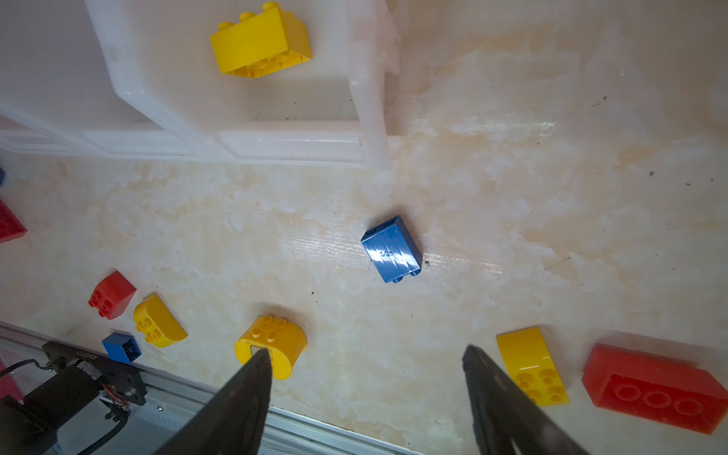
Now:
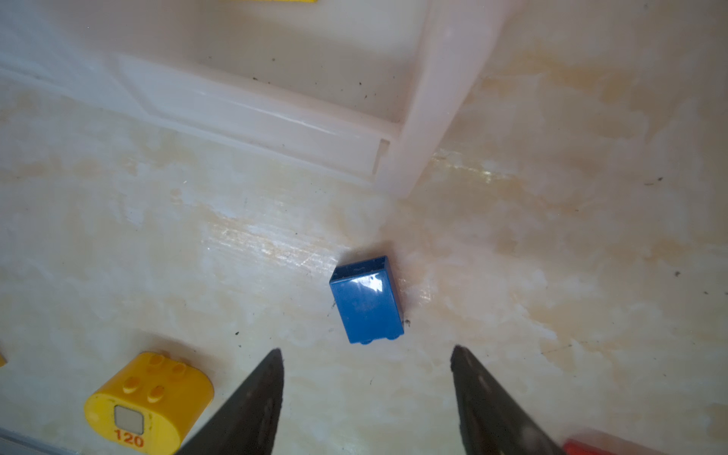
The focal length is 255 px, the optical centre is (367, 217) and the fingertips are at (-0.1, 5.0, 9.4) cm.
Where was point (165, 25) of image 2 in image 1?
[234, 105]
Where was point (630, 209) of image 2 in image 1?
[586, 130]
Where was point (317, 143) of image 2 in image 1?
[325, 149]
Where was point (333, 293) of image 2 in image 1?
[367, 251]
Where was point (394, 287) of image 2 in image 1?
[407, 236]
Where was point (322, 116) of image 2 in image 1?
[323, 133]
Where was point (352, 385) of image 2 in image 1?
[399, 319]
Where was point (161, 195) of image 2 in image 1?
[250, 208]
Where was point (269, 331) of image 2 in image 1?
[332, 287]
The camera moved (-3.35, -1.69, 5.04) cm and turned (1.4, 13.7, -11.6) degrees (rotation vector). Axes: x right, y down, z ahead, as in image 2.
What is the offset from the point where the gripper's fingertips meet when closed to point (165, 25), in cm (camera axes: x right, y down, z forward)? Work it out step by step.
Match in image 1: (234, 105)
Lens distortion: small
Without the rotation = (234, 105) rotated by (-1.4, -13.7, 11.6) degrees = (177, 60)
Disparity in y = 60 - 25 = 35 px
Pixels from centre = 60 - 217 = -157 px
Depth = (focal length · move down - pixels from centre · move ahead) / disparity = (255 · (-1.69) - (-157) · 5.04) / 35 = (-430.95 - (-791.28)) / 35 = 360.33 / 35 = 10.3 cm
Right of the camera ≈ -8.2 cm
Down from the camera ≈ -7.3 cm
Offset = (right, down, depth) - fingertips = (-8.2, -7.3, 10.3) - (-0.1, 5.0, 9.4) = (-8.1, -12.3, 0.9) cm
Between the fingers? no
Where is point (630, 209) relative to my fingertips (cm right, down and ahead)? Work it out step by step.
Match in image 1: (586, 130)
Lens distortion: small
Without the rotation = (586, 130) rotated by (-1.4, -13.7, 11.6) degrees = (506, 183)
Disparity in x = 506 - 630 = -124 px
Pixels from centre = 506 - 367 = 139 px
Depth = (focal length · move right - pixels from centre · move ahead) / disparity = (255 · (-3.35) - 139 · 5.04) / (-124) = (-854.25 - 700.56) / (-124) = -1554.81 / (-124) = 12.5 cm
Right of the camera = (x - centre x) · depth / focal length = (630 - 367) · 12.5 / 255 = 12.9 cm
Down from the camera = (y - centre y) · depth / focal length = (209 - 217) · 12.5 / 255 = -0.4 cm
Offset = (right, down, depth) - fingertips = (12.9, -0.4, 12.5) - (-0.1, 5.0, 9.4) = (13.0, -5.4, 3.1) cm
Between the fingers? no
